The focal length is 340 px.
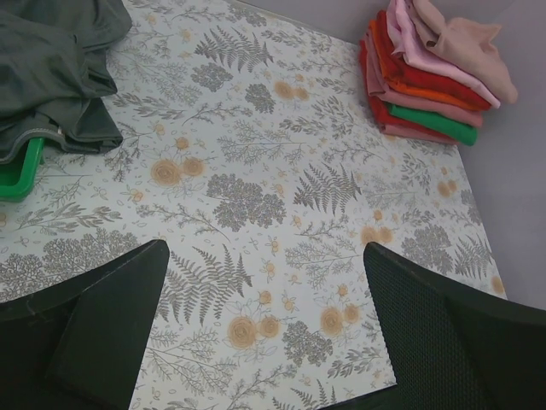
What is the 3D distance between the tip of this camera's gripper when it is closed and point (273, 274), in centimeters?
34.5

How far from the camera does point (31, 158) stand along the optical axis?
34.6cm

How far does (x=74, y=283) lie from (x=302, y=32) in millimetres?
736

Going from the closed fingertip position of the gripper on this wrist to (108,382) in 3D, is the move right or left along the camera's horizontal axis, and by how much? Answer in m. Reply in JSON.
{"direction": "left", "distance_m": 0.045}

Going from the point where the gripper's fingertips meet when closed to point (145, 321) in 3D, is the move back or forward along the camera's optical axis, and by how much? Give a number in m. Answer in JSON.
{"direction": "back", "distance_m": 0.025}

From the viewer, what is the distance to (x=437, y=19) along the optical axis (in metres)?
0.630

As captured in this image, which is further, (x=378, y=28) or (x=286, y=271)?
(x=378, y=28)

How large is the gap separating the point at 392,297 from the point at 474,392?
0.148 ft

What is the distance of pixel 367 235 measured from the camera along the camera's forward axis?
0.595m

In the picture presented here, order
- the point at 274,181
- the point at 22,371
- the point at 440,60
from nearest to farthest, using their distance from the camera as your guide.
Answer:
the point at 22,371 → the point at 274,181 → the point at 440,60

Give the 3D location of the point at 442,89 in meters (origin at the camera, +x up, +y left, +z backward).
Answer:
(0.231, -0.343, -0.645)

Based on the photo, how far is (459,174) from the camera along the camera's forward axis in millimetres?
799

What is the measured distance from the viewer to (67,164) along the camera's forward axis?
0.406 metres

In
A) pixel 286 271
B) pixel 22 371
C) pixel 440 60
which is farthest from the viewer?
pixel 440 60

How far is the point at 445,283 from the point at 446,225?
2.298 feet

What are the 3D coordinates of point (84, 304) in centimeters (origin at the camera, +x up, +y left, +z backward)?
(-2.4, 4.6, -8.4)

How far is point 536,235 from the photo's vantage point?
2.344ft

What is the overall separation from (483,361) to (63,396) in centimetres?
9.3

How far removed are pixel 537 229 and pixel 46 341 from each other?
901 mm

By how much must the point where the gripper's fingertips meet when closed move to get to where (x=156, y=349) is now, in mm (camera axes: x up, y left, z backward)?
(-146, 126, -235)

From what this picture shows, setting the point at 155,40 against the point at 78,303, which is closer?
the point at 78,303

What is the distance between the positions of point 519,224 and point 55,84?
898 mm

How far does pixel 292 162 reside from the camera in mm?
570

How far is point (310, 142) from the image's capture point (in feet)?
1.994

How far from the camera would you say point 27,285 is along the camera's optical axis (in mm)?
349

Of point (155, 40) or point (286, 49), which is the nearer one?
point (155, 40)

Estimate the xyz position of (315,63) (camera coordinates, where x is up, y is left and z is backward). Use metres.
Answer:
(0.297, -0.101, -0.686)
